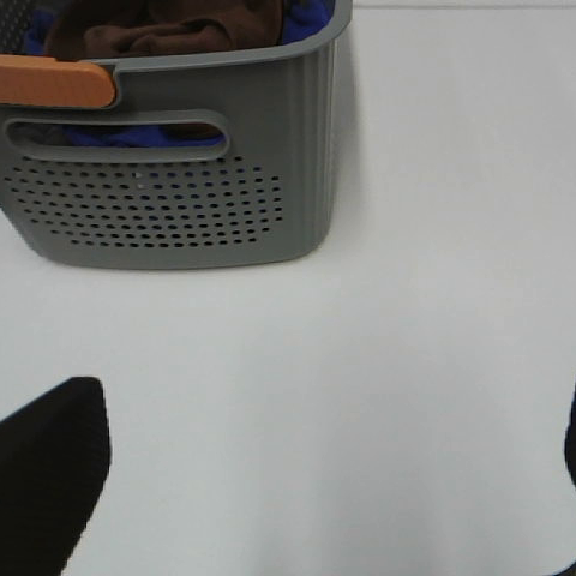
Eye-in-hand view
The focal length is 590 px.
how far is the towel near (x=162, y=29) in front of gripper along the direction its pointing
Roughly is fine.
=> 0.35 m
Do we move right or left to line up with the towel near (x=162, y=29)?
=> Left
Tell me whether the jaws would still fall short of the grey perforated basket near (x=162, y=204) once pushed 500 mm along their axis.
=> No
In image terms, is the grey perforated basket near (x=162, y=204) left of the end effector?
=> Yes
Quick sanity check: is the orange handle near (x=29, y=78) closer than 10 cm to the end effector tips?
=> No
